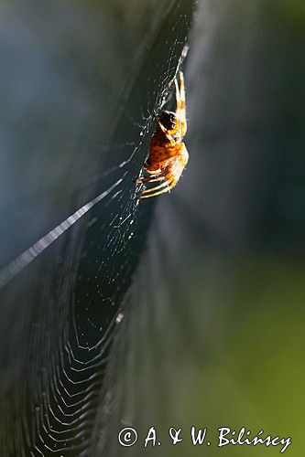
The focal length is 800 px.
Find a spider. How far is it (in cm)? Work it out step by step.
Position in the image: (167, 148)
Opposite edges: (154, 196), (181, 71)
Span in pixels = √((181 − 154)² + (196 − 71)²) = 128 px
Actual span ≈ 2.0 cm
Distance = focal length × actual span ÷ span in pixels = 800 × 2.0 ÷ 128 = 12.5 cm
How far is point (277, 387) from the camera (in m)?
0.132
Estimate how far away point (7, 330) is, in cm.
9.1
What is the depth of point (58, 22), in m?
0.107
